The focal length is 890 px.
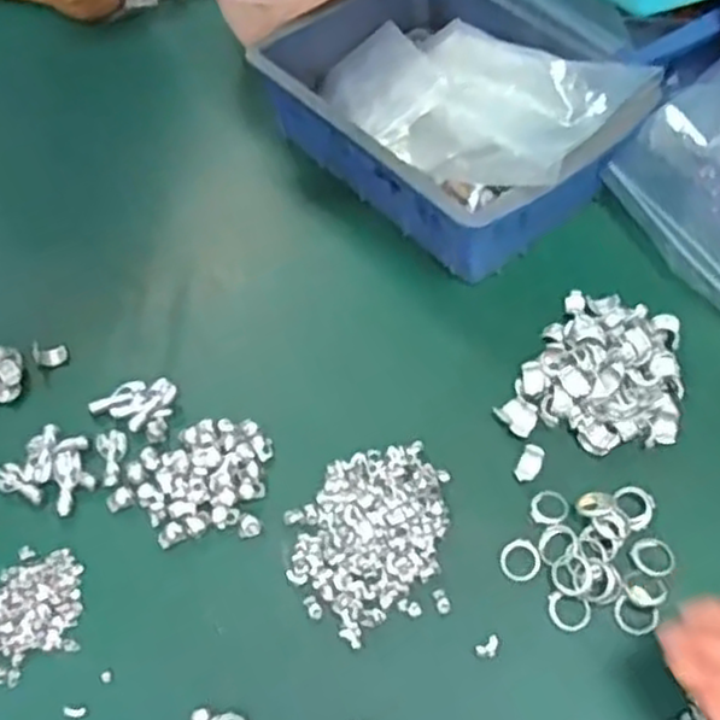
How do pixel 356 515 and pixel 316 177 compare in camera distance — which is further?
pixel 316 177

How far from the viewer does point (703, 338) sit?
52.7 centimetres

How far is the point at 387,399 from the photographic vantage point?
0.531 m

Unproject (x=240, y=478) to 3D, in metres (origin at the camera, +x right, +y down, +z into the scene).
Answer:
(-0.066, 0.066, 0.507)

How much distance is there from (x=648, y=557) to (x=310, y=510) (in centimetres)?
18.3

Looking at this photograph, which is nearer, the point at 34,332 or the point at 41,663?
the point at 41,663

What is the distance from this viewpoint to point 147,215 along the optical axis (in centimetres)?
62.9

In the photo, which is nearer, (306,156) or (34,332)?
(34,332)

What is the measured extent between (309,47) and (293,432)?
331mm

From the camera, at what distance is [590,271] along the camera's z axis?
1.875 ft

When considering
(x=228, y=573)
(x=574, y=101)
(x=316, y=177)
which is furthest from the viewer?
(x=316, y=177)

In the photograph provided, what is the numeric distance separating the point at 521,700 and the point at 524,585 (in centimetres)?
5.6

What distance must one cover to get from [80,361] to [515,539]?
0.295 meters

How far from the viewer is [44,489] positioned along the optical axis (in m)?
0.519

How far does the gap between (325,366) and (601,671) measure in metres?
0.238

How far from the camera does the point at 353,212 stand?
625mm

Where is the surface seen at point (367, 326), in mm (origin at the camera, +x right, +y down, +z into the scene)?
(5, -22, 568)

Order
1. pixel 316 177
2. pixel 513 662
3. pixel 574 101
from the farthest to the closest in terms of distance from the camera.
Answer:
pixel 316 177 → pixel 574 101 → pixel 513 662

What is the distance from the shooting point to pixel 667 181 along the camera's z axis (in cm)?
55.5

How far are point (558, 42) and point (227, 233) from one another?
0.272 m

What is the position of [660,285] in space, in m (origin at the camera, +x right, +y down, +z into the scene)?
(0.193, -0.048, 0.555)

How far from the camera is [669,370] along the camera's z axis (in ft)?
1.652

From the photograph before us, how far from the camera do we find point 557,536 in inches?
18.49
